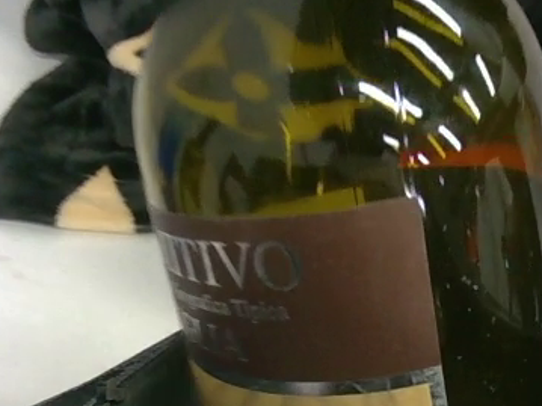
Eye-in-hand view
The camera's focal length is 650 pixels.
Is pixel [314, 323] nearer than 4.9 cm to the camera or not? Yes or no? No
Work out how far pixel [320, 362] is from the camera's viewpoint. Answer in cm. 8.9 cm
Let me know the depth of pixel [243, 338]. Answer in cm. 9.3 cm
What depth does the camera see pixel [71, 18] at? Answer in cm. 42.6 cm
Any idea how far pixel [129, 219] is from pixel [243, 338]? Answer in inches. 11.9 in
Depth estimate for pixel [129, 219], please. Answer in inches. 15.2 in
